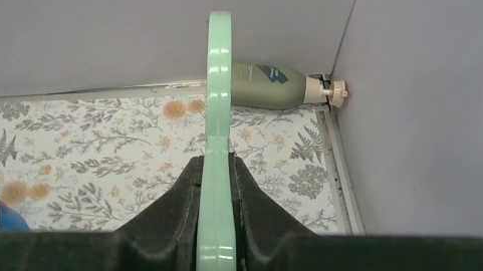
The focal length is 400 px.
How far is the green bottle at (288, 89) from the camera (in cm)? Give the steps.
True size ≈ 6.8 cm
Edge pixels: (287, 107), (290, 68)
Size in the image = √((290 − 287)² + (107 − 68)²) = 39 px
Depth = focal length × true size / size in the image = 400 × 6.8 / 39 = 69.7 cm
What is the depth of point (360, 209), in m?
0.62
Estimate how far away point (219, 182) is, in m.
0.11
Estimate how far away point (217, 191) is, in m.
0.10
